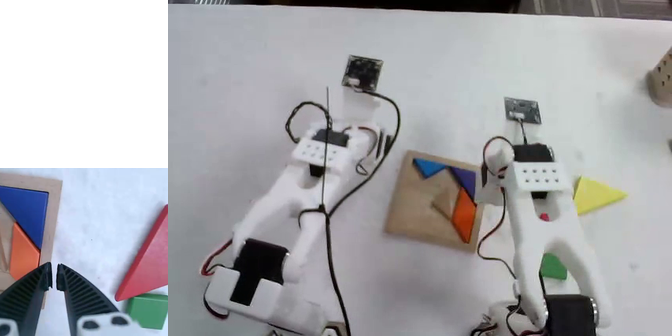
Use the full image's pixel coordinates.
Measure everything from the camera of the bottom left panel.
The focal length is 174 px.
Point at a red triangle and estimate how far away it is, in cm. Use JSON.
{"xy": [155, 259], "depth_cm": 14.7}
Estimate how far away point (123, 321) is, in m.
0.074
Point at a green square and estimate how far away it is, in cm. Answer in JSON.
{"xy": [149, 310], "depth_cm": 16.3}
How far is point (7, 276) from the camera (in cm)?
16.8
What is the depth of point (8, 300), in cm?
9.0
